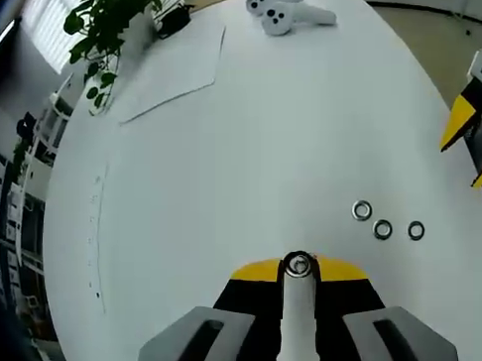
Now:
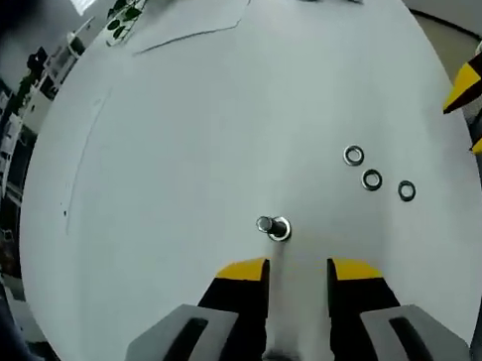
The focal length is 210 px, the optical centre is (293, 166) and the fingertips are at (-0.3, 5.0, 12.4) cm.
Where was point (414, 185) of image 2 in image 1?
[422, 224]
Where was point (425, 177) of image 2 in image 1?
[432, 212]
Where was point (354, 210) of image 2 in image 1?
[370, 260]
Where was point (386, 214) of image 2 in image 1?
[400, 258]
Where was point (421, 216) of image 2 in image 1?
[434, 252]
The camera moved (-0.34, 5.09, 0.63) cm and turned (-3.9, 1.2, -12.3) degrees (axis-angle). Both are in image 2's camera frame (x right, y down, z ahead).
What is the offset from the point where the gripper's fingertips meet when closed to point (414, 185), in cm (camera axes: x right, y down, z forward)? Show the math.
Same point in image 1: (422, 224)
Lens distortion: too large to triangulate
Depth by eye ~ 17.1 cm
Right of the camera ~ 11.1 cm
Down from the camera ~ 1.8 cm
Offset = (right, down, depth) - fingertips = (11.1, 1.8, 17.1) - (-0.3, 5.0, 12.4) = (11.4, -3.2, 4.7) cm
Would the fingertips close on that exact spot? no
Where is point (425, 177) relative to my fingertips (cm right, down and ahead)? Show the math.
Same point in image 1: (432, 212)
Lens distortion: too large to triangulate
Depth by eye ~ 17.4 cm
Right of the camera ~ 12.8 cm
Down from the camera ~ 1.0 cm
Offset = (right, down, depth) - fingertips = (12.8, 1.0, 17.4) - (-0.3, 5.0, 12.4) = (13.1, -4.0, 5.0) cm
Would the fingertips close on that exact spot? no
